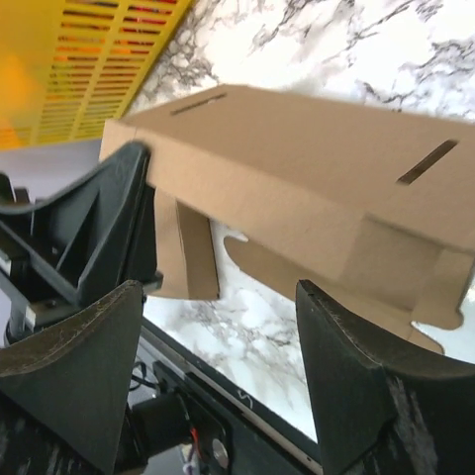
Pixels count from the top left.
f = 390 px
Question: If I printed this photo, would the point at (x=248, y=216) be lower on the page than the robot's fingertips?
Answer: No.

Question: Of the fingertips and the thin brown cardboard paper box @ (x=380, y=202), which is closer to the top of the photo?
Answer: The thin brown cardboard paper box @ (x=380, y=202).

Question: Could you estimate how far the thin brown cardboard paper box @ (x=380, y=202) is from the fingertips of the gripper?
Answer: About 6.7 centimetres.

